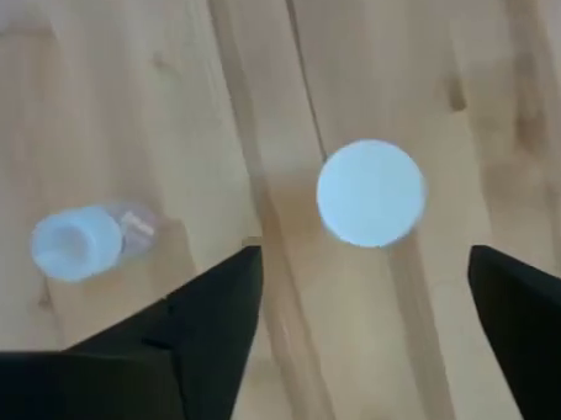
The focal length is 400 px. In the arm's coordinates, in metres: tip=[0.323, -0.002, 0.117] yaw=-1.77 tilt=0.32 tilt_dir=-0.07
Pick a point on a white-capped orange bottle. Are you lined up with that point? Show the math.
White-capped orange bottle: pixel (369, 191)
Where the gripper would land: (368, 238)
Error right in the picture ~ 0.000 m
Error up in the picture ~ 0.019 m
Picture right, in the arm's axes = (cos(yaw), sin(yaw)) = (cos(-1.77), sin(-1.77)) = (-0.198, -0.980)
Picture up, in the arm's axes = (-sin(yaw), cos(yaw)) = (0.980, -0.198)
Move = error right * picture right + error up * picture up = 0.000 * (-0.198, -0.980) + 0.019 * (0.980, -0.198) = (0.019, -0.004) m
Target = tip + move = (0.323, -0.002) + (0.019, -0.004) = (0.342, -0.006) m
Length of the move = sqrt(0.019**2 + (-0.004)**2) = 0.019 m
Lined up (within 0.02 m)? 0.019 < 0.02, so yes
